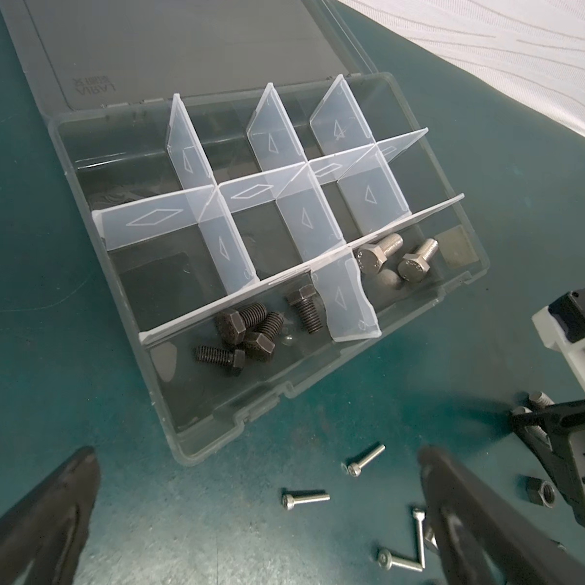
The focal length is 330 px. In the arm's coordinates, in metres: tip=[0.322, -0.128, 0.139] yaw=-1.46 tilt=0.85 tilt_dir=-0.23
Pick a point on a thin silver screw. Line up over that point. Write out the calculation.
Thin silver screw: at (388, 561)
Spot straight below the gripper: (197, 441)
Error right in the image ≈ 0.148 m
Error up in the image ≈ -0.083 m
Image right, in the arm's axes = (cos(yaw), sin(yaw)) = (cos(-1.46), sin(-1.46)) = (0.111, -0.994)
Image up, in the arm's axes = (-sin(yaw), cos(yaw)) = (0.994, 0.111)
Move = error right * image right + error up * image up = 0.148 * (0.111, -0.994) + (-0.083) * (0.994, 0.111) = (-0.066, -0.156) m
Target = tip + move = (0.322, -0.128) + (-0.066, -0.156) = (0.256, -0.284) m
Distance to move = sqrt((-0.066)^2 + (-0.156)^2) = 0.169 m
Lined up already (within 0.02 m)? 0.169 >= 0.02, so no
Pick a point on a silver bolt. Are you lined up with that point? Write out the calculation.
Silver bolt: at (356, 466)
Spot straight below the gripper: (197, 441)
Error right in the image ≈ 0.127 m
Error up in the image ≈ -0.024 m
Image right, in the arm's axes = (cos(yaw), sin(yaw)) = (cos(-1.46), sin(-1.46)) = (0.111, -0.994)
Image up, in the arm's axes = (-sin(yaw), cos(yaw)) = (0.994, 0.111)
Move = error right * image right + error up * image up = 0.127 * (0.111, -0.994) + (-0.024) * (0.994, 0.111) = (-0.010, -0.129) m
Target = tip + move = (0.322, -0.128) + (-0.010, -0.129) = (0.312, -0.257) m
Distance to move = sqrt((-0.010)^2 + (-0.129)^2) = 0.129 m
Lined up (within 0.02 m)? 0.129 >= 0.02, so no
